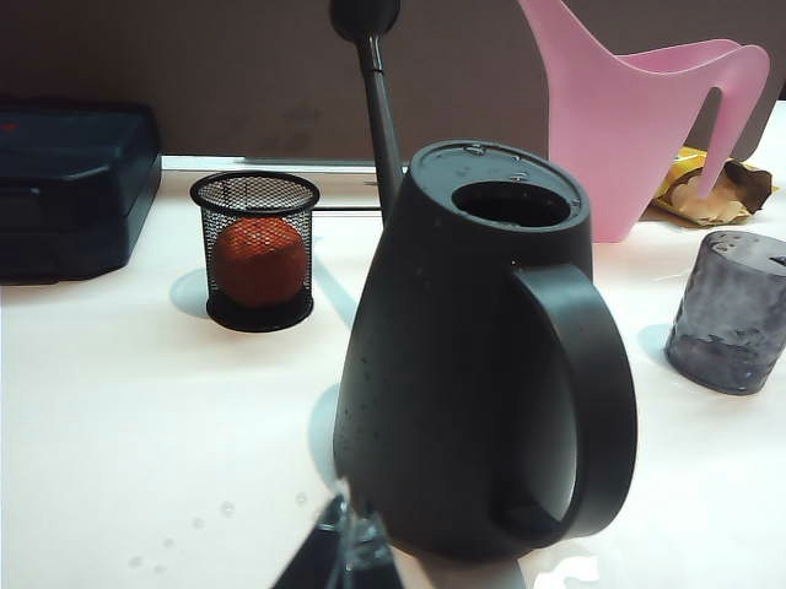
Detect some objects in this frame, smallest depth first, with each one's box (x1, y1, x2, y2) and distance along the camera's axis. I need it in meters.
- black watering can: [330, 0, 636, 560]; 0.230 m
- gray cup: [666, 231, 786, 395]; 0.390 m
- black mesh cup: [190, 172, 319, 331]; 0.393 m
- red ball: [212, 217, 307, 308]; 0.403 m
- black case: [0, 104, 161, 283]; 0.438 m
- pink watering can: [518, 0, 769, 242]; 0.548 m
- yellow snack bag: [653, 147, 775, 226]; 0.742 m

